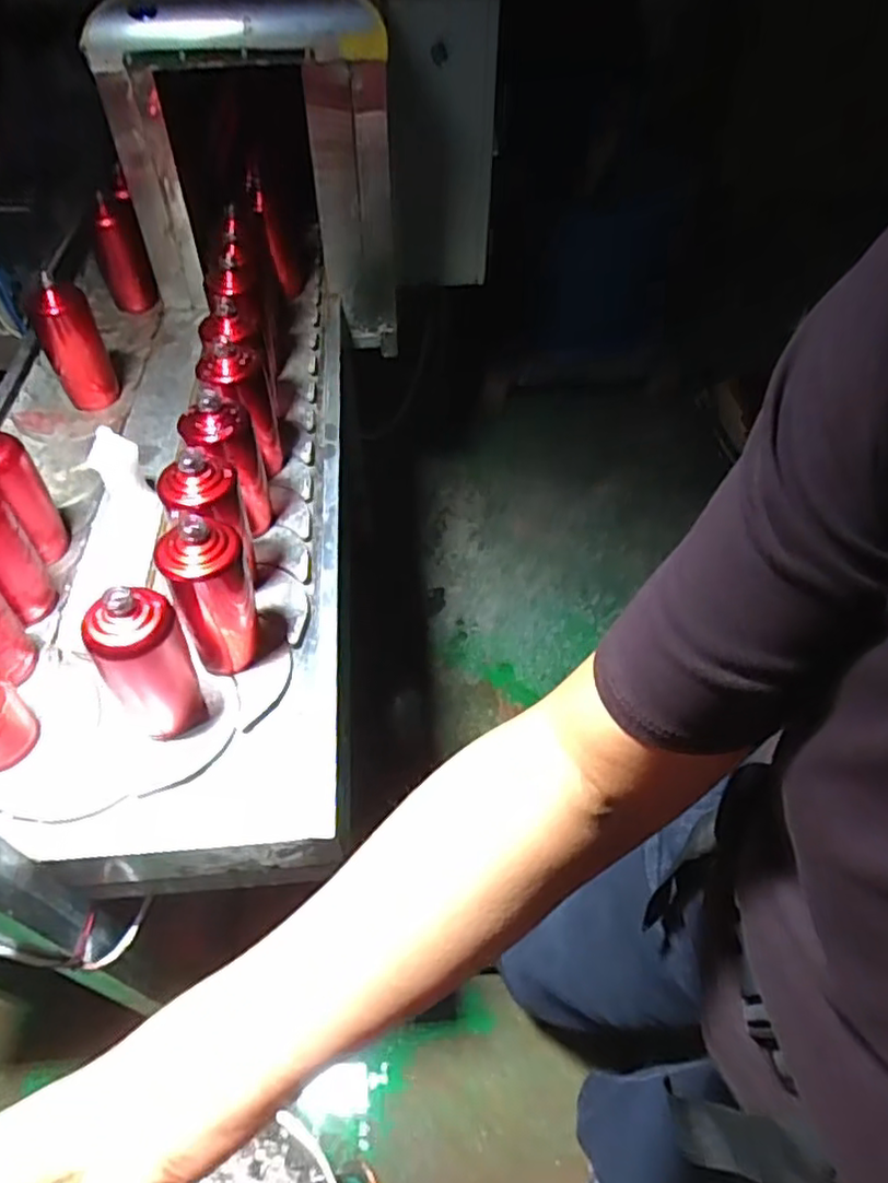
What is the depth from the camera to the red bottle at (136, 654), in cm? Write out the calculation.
Edge pixels: (108, 589), (187, 733)
Real size across the line of sight ≈ 16.3 cm
Size in pixels = √((187 - 108)² + (733 - 589)²) = 164 px
Focal length ≈ 730 px
Distance = focal length × real size / size in pixels = 730 × 16.3 / 164 = 72.6 cm
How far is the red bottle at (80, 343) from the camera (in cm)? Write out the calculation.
Edge pixels: (42, 273), (99, 412)
Real size across the line of sight ≈ 23.5 cm
Size in pixels = √((99 - 42)² + (412 - 273)²) = 150 px
Distance = focal length × real size / size in pixels = 730 × 23.5 / 150 = 114.4 cm
